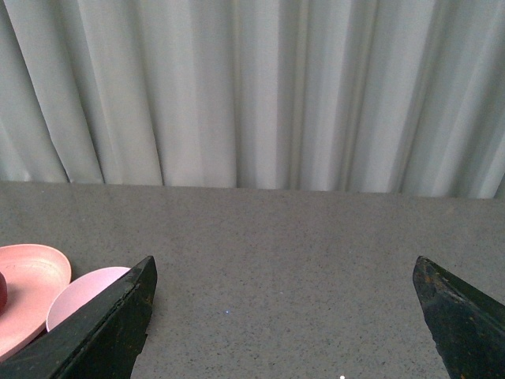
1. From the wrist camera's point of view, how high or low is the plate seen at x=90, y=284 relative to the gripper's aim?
25.8 centimetres down.
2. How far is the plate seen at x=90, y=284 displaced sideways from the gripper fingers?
23.5 centimetres to the left.
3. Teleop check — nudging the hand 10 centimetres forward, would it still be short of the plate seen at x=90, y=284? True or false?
True.
